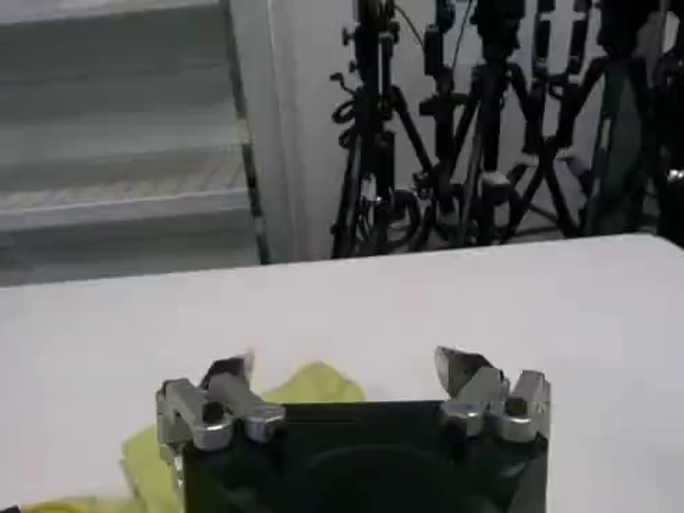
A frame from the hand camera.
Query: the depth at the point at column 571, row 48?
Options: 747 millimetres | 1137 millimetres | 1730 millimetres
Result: 1137 millimetres
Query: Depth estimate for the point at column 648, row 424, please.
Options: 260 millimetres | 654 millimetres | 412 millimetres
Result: 260 millimetres
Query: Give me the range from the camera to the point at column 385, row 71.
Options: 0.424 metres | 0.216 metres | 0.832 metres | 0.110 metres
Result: 0.832 metres
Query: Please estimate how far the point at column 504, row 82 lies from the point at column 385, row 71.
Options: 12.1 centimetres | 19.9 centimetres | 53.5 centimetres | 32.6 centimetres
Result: 32.6 centimetres
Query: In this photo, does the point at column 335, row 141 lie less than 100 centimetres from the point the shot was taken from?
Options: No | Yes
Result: No
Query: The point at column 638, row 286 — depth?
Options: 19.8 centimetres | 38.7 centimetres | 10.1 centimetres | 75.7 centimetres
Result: 38.7 centimetres
